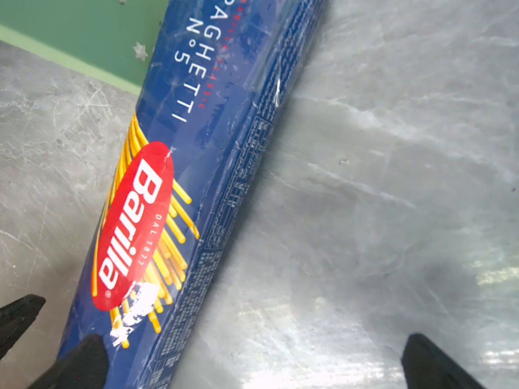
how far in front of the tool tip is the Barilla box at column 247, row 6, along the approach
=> 0.089 metres
